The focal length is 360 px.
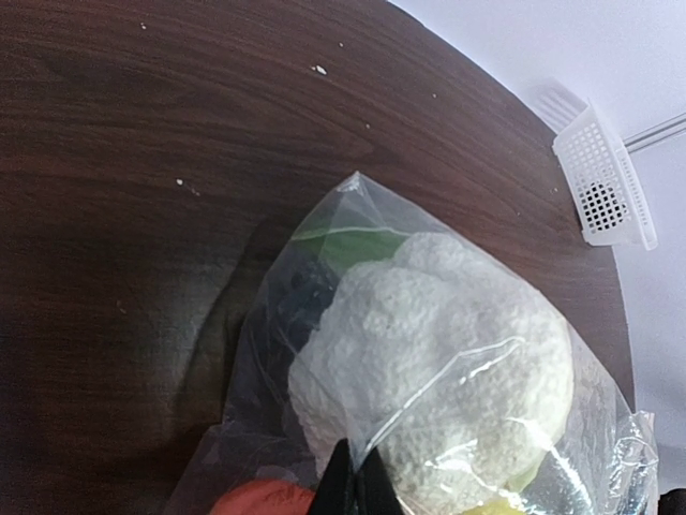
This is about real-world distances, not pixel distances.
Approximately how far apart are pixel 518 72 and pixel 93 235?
0.59 meters

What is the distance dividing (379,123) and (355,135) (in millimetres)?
33

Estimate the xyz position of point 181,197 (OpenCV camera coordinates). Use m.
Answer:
(-0.080, -0.033, 0.154)

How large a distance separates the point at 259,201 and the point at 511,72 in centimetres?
49.8

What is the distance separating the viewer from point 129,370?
0.402ft

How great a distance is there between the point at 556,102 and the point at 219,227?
649 mm

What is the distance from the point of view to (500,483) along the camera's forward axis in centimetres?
8.0

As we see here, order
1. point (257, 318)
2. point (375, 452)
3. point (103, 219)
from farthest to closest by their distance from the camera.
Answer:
point (257, 318)
point (103, 219)
point (375, 452)

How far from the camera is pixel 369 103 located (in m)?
0.26

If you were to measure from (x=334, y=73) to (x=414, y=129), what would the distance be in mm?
81

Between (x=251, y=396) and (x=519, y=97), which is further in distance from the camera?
(x=519, y=97)

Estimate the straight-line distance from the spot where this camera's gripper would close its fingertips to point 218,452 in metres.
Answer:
0.08

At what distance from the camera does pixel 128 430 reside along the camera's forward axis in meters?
0.12

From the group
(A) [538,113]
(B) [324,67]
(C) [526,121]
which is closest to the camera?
(B) [324,67]

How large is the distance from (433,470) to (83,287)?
14.2cm

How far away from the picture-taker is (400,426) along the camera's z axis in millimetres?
79

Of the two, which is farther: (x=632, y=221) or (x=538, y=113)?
(x=538, y=113)

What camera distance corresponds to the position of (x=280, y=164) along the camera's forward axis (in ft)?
0.63

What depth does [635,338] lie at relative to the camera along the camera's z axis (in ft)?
2.04

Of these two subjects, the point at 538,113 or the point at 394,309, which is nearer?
the point at 394,309

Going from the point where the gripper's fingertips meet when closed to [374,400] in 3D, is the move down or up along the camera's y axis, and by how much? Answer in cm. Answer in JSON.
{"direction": "up", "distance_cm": 2.2}

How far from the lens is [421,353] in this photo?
0.09m

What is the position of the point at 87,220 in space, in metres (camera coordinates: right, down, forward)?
(-0.113, -0.020, 0.125)

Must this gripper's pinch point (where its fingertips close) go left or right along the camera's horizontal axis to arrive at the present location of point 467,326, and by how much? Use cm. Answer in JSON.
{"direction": "right", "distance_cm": 3.0}

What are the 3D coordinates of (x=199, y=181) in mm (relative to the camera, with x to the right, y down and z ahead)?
(-74, -42, 162)

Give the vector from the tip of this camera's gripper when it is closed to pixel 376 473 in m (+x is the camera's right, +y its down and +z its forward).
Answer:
(0.004, -0.007, -0.021)

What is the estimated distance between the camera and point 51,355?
104 mm
